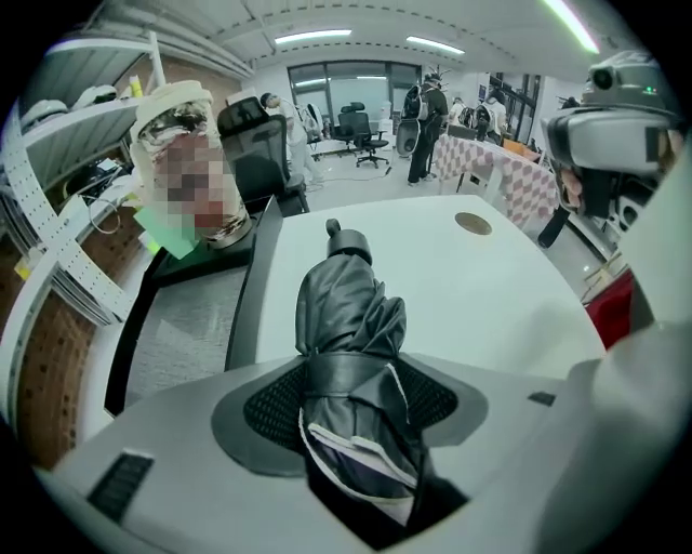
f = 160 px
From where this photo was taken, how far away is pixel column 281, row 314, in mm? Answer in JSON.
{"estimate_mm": 139}
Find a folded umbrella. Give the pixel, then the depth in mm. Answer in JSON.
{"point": [344, 326], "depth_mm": 95}
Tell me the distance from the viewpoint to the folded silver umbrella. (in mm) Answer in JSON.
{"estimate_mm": null}
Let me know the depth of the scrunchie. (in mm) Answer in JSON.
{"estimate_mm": null}
